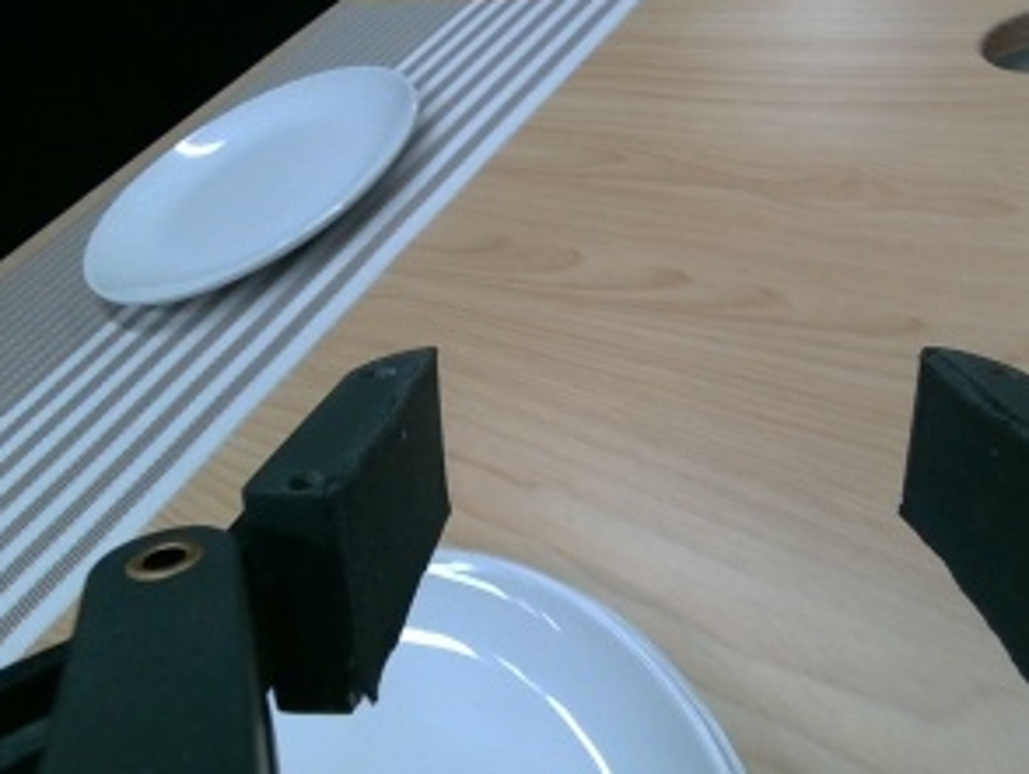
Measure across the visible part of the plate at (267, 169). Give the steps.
Real size ≈ 20.0 cm
Edge pixels: (87, 283), (411, 88)
Size in pixels = √((411 − 87)² + (283 − 88)²) = 378 px
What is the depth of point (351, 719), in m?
0.195
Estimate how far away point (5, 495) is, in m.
0.324
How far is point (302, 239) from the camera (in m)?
0.368
